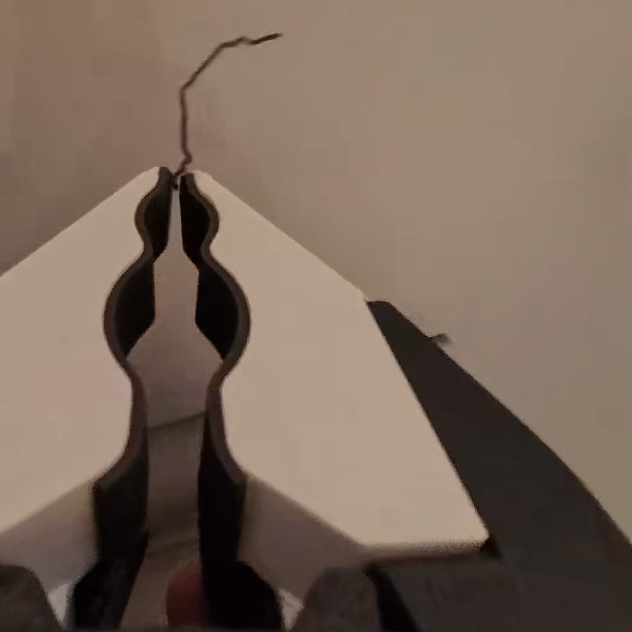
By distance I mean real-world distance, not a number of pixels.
Straight-line distance, the point at column 10, row 86 to the point at column 313, row 85: 4 inches.
Straight-line distance, the point at column 617, row 423 to the point at column 208, row 131: 5 inches.
Straight-line distance, the point at column 393, row 54 to the point at column 510, row 405: 4 inches.
The distance between the lens and the point at column 617, row 423 is 8 inches.
